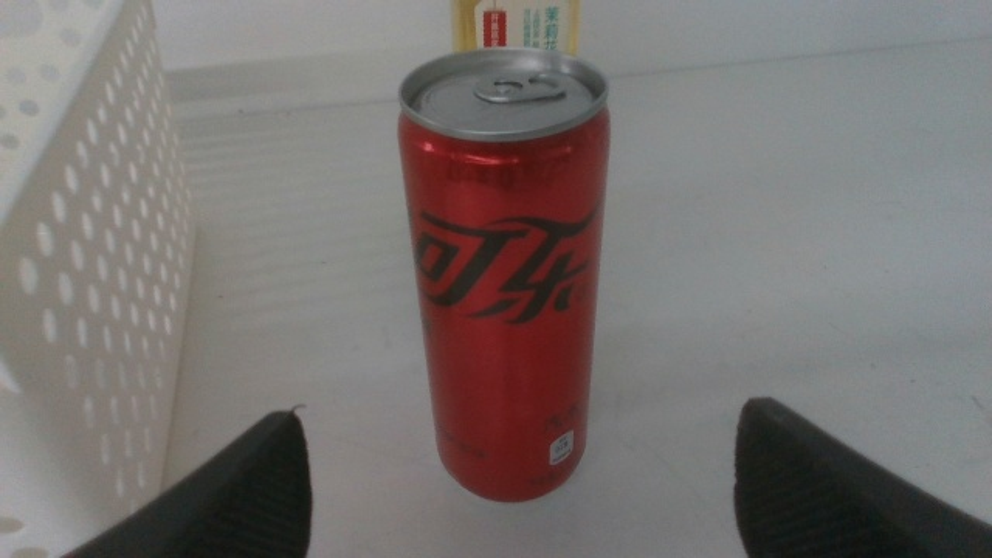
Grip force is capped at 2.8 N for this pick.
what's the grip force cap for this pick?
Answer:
2.8 N
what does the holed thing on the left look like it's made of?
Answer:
white plastic
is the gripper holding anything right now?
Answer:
no, nothing
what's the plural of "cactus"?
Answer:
cacti or cactuses
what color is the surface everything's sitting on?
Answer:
white
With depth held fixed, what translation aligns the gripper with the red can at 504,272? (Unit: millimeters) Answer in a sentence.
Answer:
It needs 2mm left and 4mm up.
